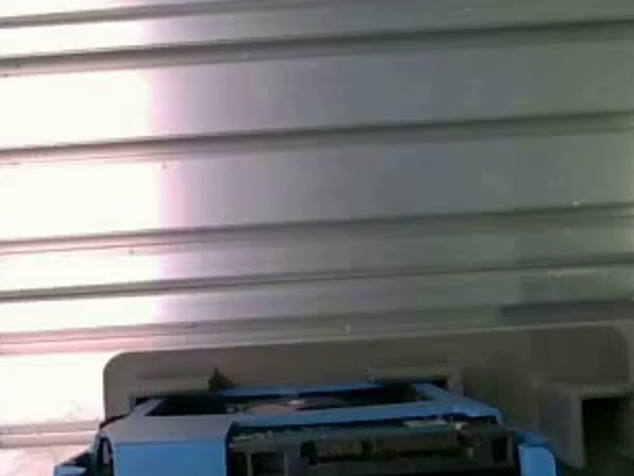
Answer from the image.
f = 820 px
Between the point at (303,268) and the disk at (303,460), the object deeper in the scene is the point at (303,268).
The straight-line distance between the point at (58,34) and the point at (538,295) is 23.3 centimetres.
The estimated depth of the point at (392,176) from the camera is 35.1 centimetres.
The estimated depth of the point at (612,293) from the camera is 35.3 centimetres.
Seen from the camera, the point at (361,299) lies at a depth of 34.7 centimetres.
Looking through the camera, the point at (435,363) is about 33.9 centimetres away.
The real-world distance between the point at (361,299) and the disk at (303,460) is approximately 16.1 centimetres.
